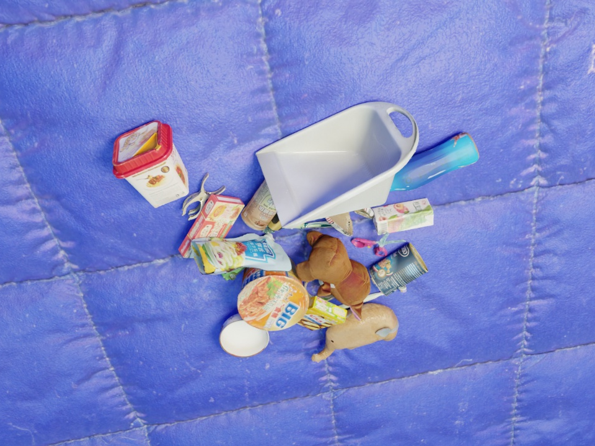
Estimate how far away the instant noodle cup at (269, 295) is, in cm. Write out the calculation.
Edge pixels: (237, 300), (309, 300)
Real size ≈ 15.7 cm
Apparent size = 309 − 237 = 72 px
Focal length ≈ 570 px
Depth = focal length × real size / apparent size = 570 × 15.7 / 72 = 124.3 cm
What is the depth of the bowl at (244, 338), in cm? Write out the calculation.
Edge pixels: (223, 323), (265, 347)
Real size ≈ 11.2 cm
Apparent size = √((265 − 223)² + (347 − 323)²) = 48 px
Depth = focal length × real size / apparent size = 570 × 11.2 / 48 = 133.0 cm
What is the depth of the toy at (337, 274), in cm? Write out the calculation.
Edge pixels: (296, 264), (362, 304)
Real size ≈ 16.6 cm
Apparent size = √((362 − 296)² + (304 − 264)²) = 77 px
Depth = focal length × real size / apparent size = 570 × 16.6 / 77 = 122.9 cm
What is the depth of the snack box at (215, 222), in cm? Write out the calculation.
Edge pixels: (227, 195), (187, 257)
Real size ≈ 15.1 cm
Apparent size = √((227 − 187)² + (257 − 195)²) = 74 px
Depth = focal length × real size / apparent size = 570 × 15.1 / 74 = 116.3 cm
